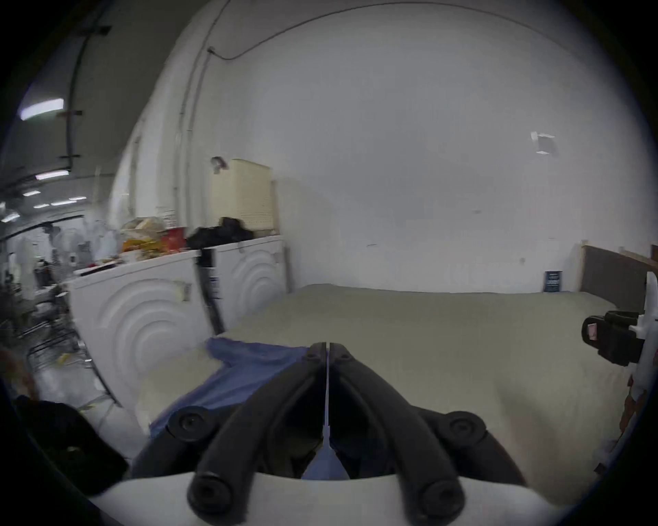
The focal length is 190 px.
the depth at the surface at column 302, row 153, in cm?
About 122.7 centimetres
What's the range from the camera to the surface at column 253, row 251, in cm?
About 101.4 centimetres
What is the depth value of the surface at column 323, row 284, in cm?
About 130.9 centimetres
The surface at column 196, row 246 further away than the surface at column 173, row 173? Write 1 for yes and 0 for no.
0
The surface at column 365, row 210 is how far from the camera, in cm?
About 114.6 centimetres
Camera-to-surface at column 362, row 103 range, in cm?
About 98.9 centimetres
